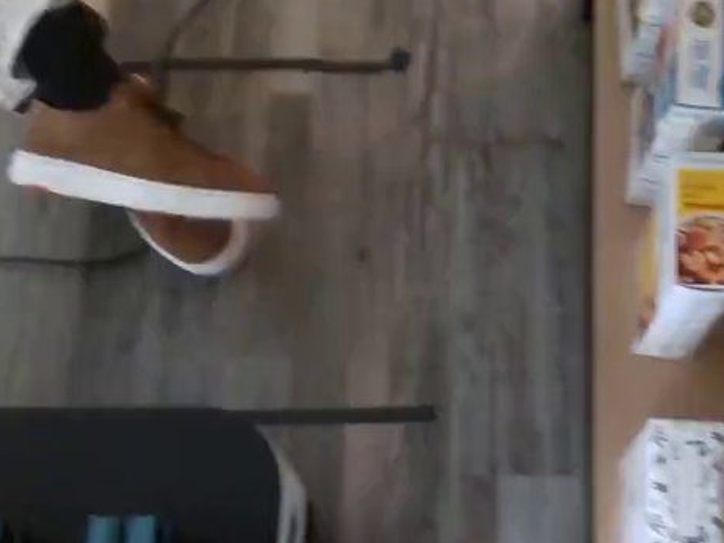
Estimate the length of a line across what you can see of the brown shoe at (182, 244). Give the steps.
True size: about 11.1 cm
Endpoints: (148, 241), (244, 251)
Apparent size = sqrt((244 - 148)^2 + (251 - 241)^2) = 97 px
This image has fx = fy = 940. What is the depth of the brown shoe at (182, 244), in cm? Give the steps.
Depth = focal length * true size / apparent size = 940 * 11.1 / 97 = 107.6 cm
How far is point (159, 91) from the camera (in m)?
1.212
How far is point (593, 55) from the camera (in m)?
1.177
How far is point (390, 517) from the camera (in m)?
1.042
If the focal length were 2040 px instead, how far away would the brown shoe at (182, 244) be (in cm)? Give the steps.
Depth = focal length * true size / apparent size = 2040 * 11.1 / 97 = 233.4 cm
